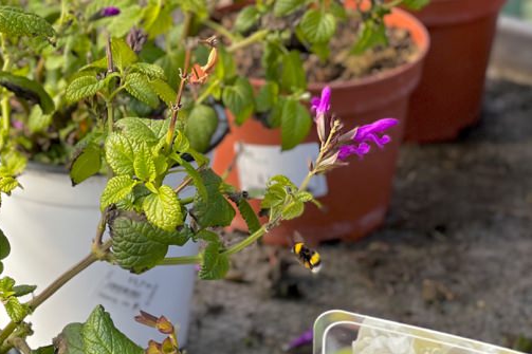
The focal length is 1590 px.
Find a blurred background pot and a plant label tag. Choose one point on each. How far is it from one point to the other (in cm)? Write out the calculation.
Blurred background pot: pixel (342, 185), depth ≈ 157.5 cm
Plant label tag: pixel (276, 165), depth ≈ 152.0 cm
Gap in the image plane ≈ 7.1 cm
Depth gap = 157.5 − 152.0 = 5.5 cm
Total distance = √(gap in the image plane² + depth gap²) = √(7.1² + 5.5²) = 9.0 cm
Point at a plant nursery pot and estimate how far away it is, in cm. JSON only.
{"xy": [69, 240], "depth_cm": 127.6}
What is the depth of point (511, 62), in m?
2.056
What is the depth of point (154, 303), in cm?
133.0
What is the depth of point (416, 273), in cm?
157.5
